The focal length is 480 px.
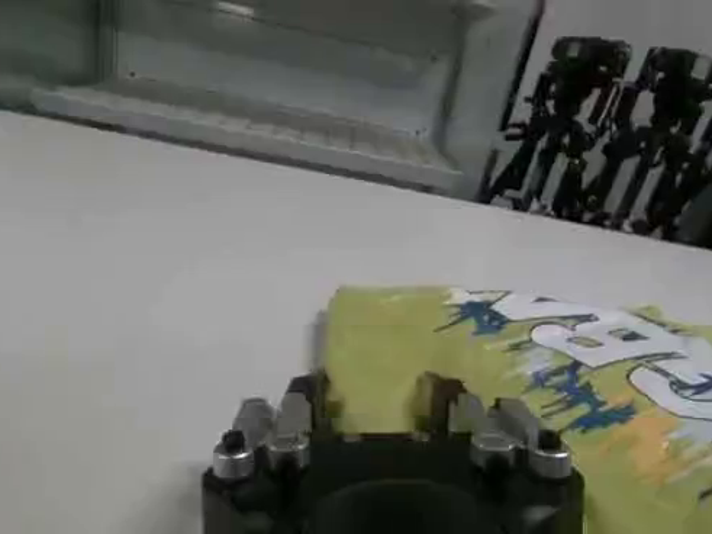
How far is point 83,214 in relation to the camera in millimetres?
344

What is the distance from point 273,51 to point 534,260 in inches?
41.39

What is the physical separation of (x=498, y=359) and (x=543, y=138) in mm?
1071

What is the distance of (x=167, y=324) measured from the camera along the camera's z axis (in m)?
0.246

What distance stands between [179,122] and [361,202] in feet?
2.027

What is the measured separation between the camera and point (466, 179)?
1018mm

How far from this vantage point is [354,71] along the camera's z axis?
1289 mm

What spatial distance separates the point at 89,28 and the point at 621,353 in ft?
4.441

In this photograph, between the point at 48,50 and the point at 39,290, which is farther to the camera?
the point at 48,50

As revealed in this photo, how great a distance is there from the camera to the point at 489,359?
9.80 inches

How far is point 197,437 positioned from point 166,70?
130.7 cm

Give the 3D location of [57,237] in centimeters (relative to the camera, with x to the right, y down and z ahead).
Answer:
(-19.3, -1.9, 30.5)

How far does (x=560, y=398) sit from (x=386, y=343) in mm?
88

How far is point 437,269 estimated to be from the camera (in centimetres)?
38.9

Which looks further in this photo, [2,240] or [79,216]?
[79,216]

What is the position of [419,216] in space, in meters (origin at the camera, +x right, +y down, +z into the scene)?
(0.067, -0.052, 0.505)

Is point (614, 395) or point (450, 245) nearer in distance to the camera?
point (614, 395)

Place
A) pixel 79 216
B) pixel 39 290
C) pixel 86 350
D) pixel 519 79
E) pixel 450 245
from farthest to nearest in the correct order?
pixel 519 79
pixel 450 245
pixel 79 216
pixel 39 290
pixel 86 350

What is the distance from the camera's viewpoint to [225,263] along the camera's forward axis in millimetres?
321

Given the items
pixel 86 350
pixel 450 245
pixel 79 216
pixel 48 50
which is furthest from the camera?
pixel 48 50

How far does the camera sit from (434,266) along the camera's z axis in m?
0.394

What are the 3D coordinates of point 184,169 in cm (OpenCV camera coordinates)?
(-17.5, -10.0, 48.6)

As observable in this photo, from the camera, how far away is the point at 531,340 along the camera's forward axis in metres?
0.260
